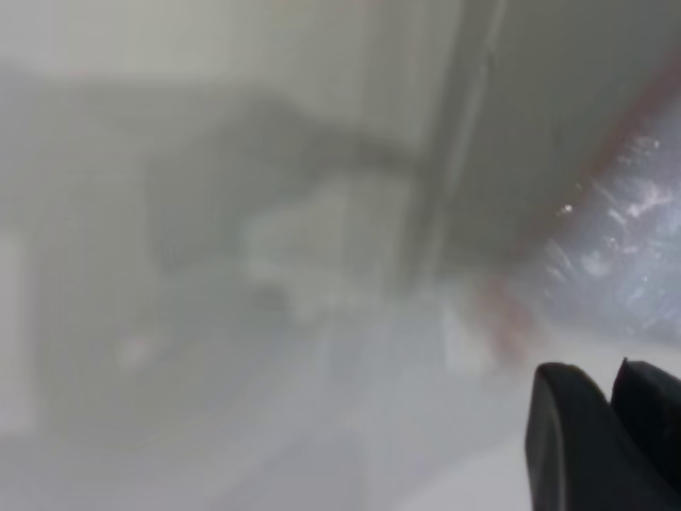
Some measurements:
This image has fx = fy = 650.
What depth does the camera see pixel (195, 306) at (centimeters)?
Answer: 16.1 centimeters
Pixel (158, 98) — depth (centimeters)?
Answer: 14.8 centimeters
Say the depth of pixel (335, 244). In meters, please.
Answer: 0.172 meters
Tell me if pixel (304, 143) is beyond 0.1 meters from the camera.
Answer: Yes
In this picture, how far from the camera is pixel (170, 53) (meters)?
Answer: 0.148 meters
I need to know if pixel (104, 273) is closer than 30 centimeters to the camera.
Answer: Yes
